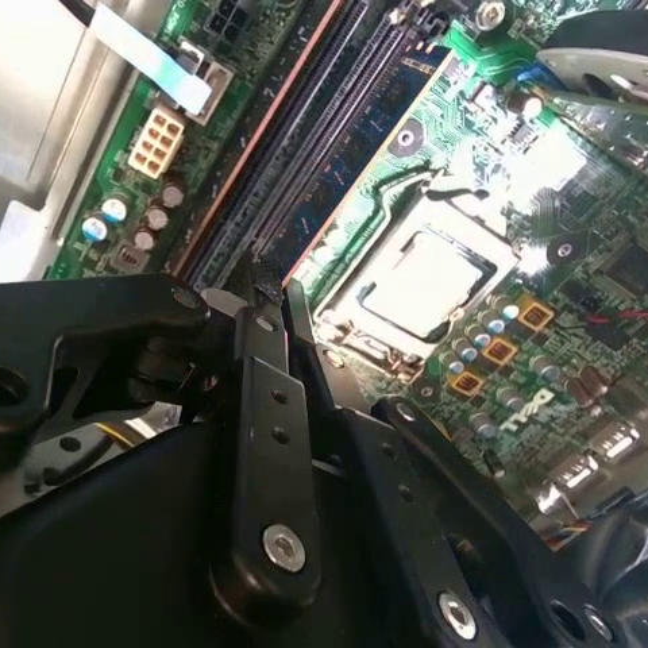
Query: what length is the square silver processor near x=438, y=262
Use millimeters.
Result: ~65 millimeters
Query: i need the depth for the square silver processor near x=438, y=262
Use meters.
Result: ~0.189 meters
